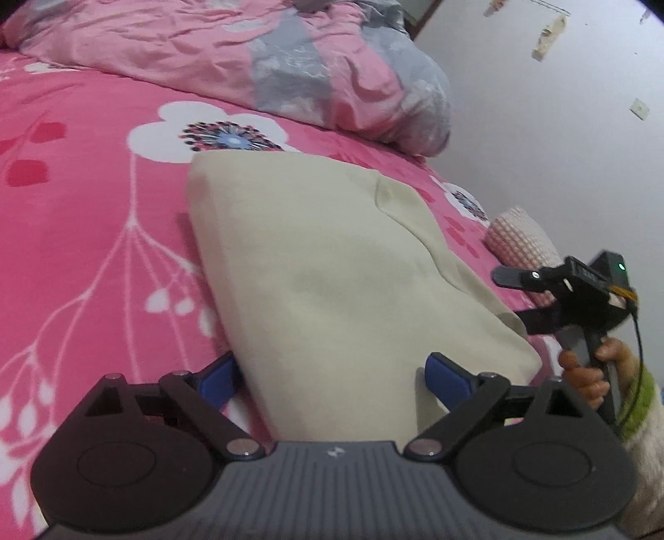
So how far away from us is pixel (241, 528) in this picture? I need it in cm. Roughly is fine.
4 centimeters
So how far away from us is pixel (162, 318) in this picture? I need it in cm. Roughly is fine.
14 centimeters
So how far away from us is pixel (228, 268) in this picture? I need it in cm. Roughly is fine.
14 centimeters
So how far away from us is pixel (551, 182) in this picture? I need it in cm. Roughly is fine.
110 centimeters
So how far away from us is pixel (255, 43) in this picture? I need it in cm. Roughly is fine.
42 centimeters
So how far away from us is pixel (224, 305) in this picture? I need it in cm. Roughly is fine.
14 centimeters
